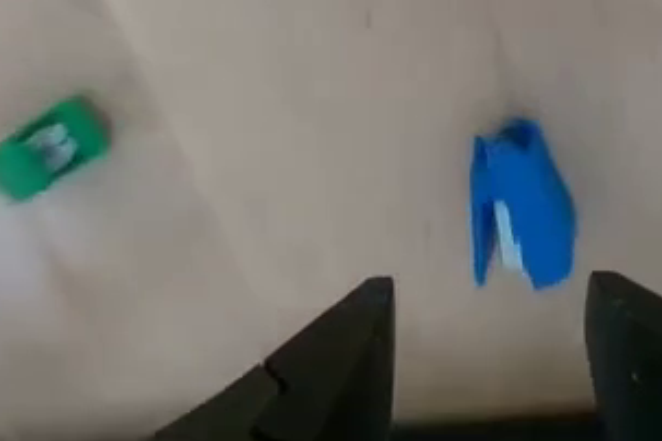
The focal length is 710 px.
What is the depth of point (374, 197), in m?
0.191
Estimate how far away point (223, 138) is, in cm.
19.2
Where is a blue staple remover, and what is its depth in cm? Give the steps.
Pixel: (516, 210)
Opposite edges: (523, 118), (523, 276)
Span in the image = 276 - 118 = 158 px
True span: about 3.8 cm
Depth = focal length * true span / span in the image = 710 * 3.8 / 158 = 17.1 cm
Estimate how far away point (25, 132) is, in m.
0.190
